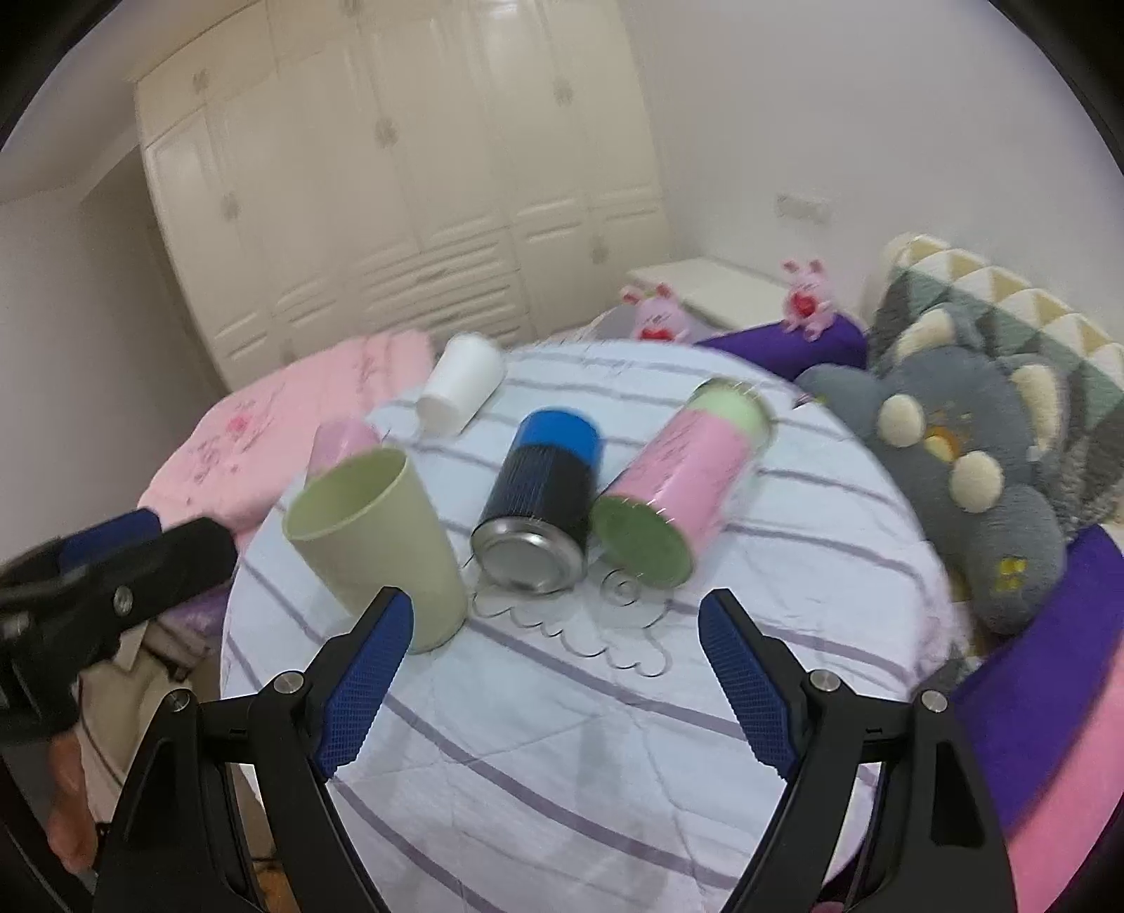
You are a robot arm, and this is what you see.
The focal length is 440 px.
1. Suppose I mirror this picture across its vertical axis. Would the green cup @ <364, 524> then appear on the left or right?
right
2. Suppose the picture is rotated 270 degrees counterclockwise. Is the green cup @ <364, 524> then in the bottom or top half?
top
